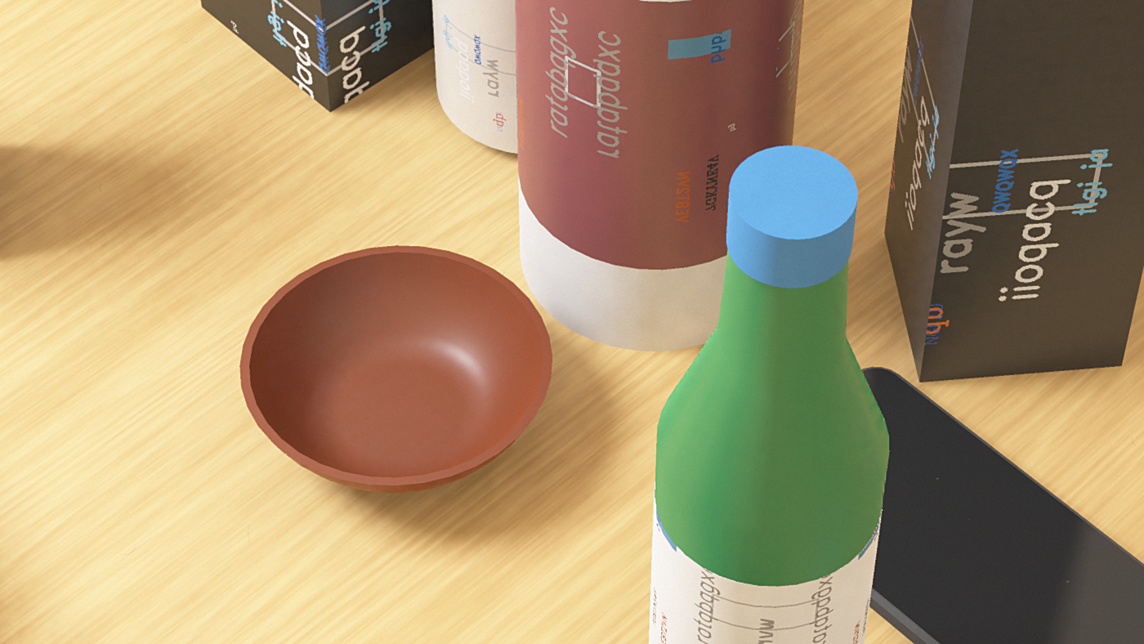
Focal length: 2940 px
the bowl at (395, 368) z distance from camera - 0.946m
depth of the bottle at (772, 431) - 0.722m
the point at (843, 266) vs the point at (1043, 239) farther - the point at (1043, 239)
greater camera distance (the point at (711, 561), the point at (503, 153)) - the point at (503, 153)
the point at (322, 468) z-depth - 0.889m
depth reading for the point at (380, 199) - 1.000m
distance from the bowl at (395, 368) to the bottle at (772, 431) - 0.248m
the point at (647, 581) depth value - 0.897m
